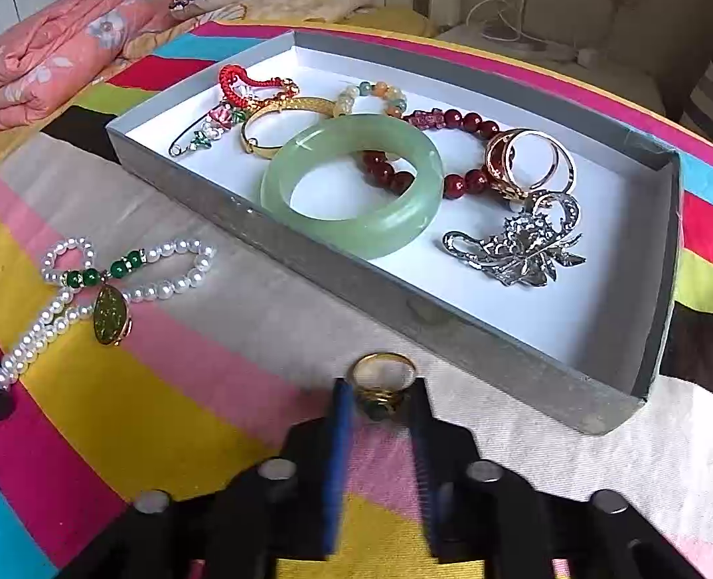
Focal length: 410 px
Quick one: depth of the point at x=514, y=122? Roughly is fine.
=> 23cm
Find which of the point at x=244, y=116 and the point at x=243, y=406 lies farther from the camera.
=> the point at x=244, y=116
Of the point at x=437, y=99 and the point at x=185, y=256, which sits deeper in the scene?
=> the point at x=437, y=99
I want to know how far the point at x=437, y=99 is from the point at x=514, y=122. Roughly is fine.
=> 5cm
